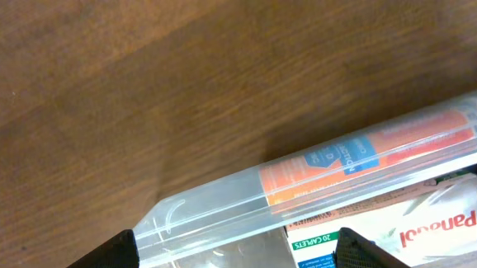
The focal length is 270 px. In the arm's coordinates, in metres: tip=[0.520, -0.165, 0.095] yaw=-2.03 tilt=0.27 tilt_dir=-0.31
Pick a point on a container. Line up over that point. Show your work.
Container: at (214, 251)
Going straight down, the gripper lands at: (244, 169)
Gap right in the image ≈ -0.023 m
Gap up in the image ≈ -0.067 m
Image right, in the arm's axes = (cos(yaw), sin(yaw)) = (cos(-2.03), sin(-2.03)) = (-0.443, -0.896)
Image up, in the arm's axes = (-sin(yaw), cos(yaw)) = (0.896, -0.443)
Move = gap right × image right + gap up × image up = -0.023 × (-0.443, -0.896) + (-0.067) × (0.896, -0.443) = (-0.050, 0.050) m
Goal = tip + move = (0.520, -0.165) + (-0.050, 0.050) = (0.470, -0.115) m
Length of the move = √((-0.050)² + 0.050²) = 0.071 m
Lined up already (within 0.02 m)? 0.071 ≥ 0.02, so no
